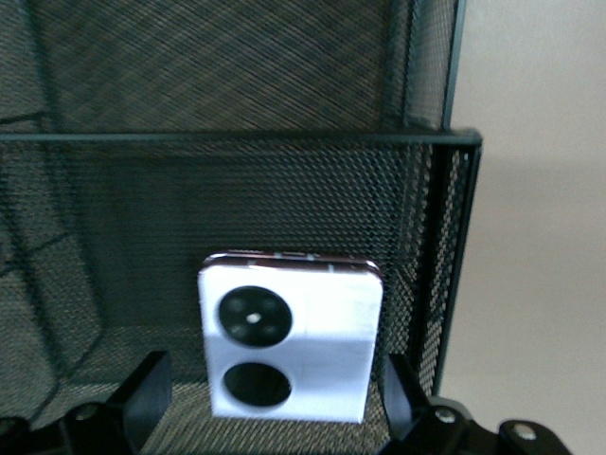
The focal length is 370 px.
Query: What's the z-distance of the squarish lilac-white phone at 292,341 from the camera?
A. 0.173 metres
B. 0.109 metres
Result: A
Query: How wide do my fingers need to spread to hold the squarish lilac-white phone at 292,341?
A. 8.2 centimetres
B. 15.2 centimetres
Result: A
